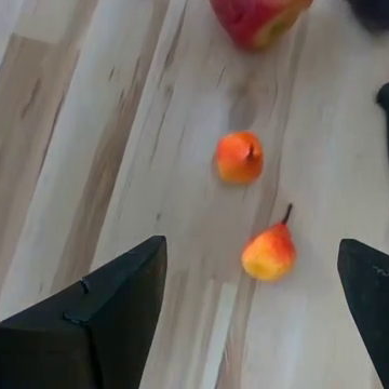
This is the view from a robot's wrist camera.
Prompt: Is the gripper pointing at the small fruit near (x=267, y=252) tightly enough, meaning within 17 mm?
Response: nope

Prompt: Find the depth of the small fruit near (x=267, y=252). Reply in plain English.
Response: Along the camera's viewing axis, the small fruit near (x=267, y=252) is 194 mm out.

